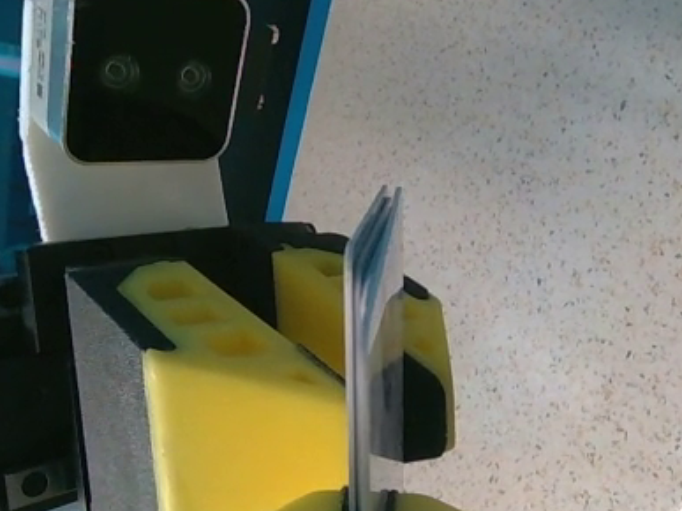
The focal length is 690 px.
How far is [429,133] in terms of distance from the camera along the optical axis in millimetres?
501

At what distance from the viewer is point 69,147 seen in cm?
16.0

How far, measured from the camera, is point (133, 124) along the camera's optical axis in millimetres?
165

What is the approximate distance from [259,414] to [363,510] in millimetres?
44

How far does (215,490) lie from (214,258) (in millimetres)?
76

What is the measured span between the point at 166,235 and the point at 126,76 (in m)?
0.038

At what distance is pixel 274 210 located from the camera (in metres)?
0.782

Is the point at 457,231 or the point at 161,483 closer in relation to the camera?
the point at 161,483

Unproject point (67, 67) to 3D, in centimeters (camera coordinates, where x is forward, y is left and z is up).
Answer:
(15.3, 5.9, 4.1)

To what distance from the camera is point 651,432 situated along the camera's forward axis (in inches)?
12.41

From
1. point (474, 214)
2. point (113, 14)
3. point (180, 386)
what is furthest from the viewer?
point (474, 214)

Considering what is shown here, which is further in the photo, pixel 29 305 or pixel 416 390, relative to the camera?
pixel 29 305

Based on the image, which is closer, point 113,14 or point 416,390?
point 416,390

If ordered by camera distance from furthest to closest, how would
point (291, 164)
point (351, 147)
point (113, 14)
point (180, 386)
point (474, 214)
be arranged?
point (291, 164), point (351, 147), point (474, 214), point (113, 14), point (180, 386)

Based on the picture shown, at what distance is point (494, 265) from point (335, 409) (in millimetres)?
329

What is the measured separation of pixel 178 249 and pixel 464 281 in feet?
0.994

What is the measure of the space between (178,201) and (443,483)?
33.6 cm

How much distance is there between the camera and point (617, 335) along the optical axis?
33.8 centimetres

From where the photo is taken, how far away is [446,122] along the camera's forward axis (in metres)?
0.483

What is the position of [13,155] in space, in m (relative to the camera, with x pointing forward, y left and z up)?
(0.685, 0.320, 0.097)

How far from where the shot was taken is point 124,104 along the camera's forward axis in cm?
16.2

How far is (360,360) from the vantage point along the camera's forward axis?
75 millimetres

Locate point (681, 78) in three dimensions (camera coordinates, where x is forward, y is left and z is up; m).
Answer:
(0.317, -0.158, 0.082)
